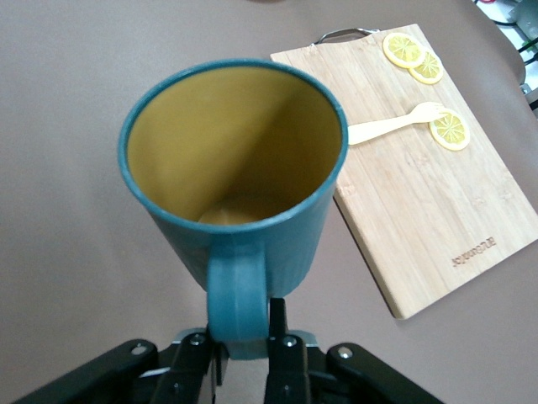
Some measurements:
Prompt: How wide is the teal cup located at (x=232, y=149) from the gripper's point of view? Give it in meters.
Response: ~0.072 meters

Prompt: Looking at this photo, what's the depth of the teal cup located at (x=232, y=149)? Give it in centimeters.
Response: ~17.3 centimeters

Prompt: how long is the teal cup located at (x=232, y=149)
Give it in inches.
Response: ~4.2 inches

